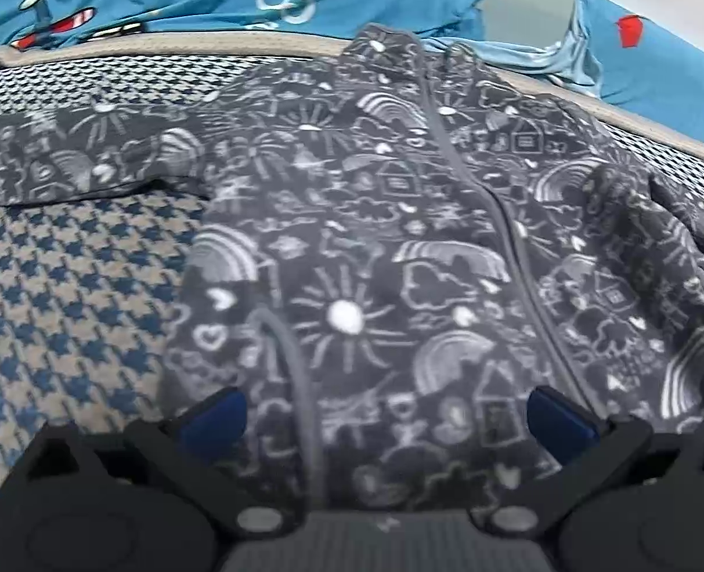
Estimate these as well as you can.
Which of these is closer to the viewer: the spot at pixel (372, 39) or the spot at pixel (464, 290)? the spot at pixel (464, 290)
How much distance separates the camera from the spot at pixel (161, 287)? 0.22 metres
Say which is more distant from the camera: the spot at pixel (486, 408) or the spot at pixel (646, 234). the spot at pixel (646, 234)
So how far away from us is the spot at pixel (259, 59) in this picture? 0.45 metres
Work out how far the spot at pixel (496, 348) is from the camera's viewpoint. 0.19 metres
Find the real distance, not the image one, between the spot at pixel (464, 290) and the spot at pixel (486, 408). 0.07 metres
